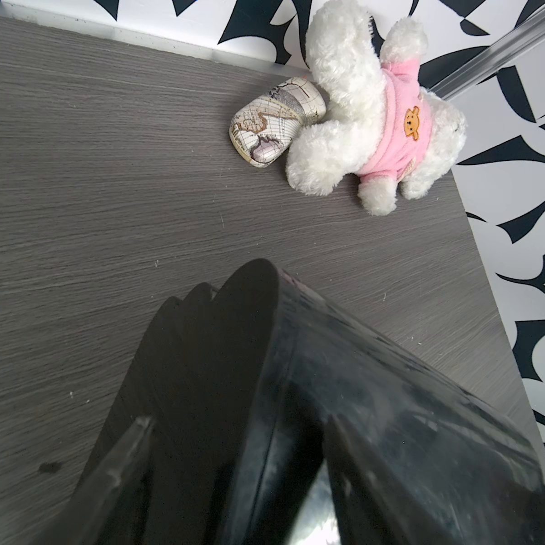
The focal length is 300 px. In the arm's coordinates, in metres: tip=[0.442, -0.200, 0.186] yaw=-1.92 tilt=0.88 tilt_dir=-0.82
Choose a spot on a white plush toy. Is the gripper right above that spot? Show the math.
White plush toy: at (392, 133)
Going straight down, the gripper lands at: (235, 434)
Error right in the picture ≈ 0.277 m
Error up in the picture ≈ 0.274 m
Picture right, in the arm's axes = (cos(yaw), sin(yaw)) = (cos(-1.92), sin(-1.92)) = (-0.342, -0.940)
Picture up, in the arm's axes = (-sin(yaw), cos(yaw)) = (0.940, -0.342)
Move = error right × picture right + error up × picture up = 0.277 × (-0.342, -0.940) + 0.274 × (0.940, -0.342) = (0.163, -0.354) m
Target = tip + move = (0.442, -0.200) + (0.163, -0.354) = (0.605, -0.554) m
Length of the move = √(0.163² + (-0.354)²) = 0.390 m
Lined up (within 0.02 m)? 0.390 ≥ 0.02, so no
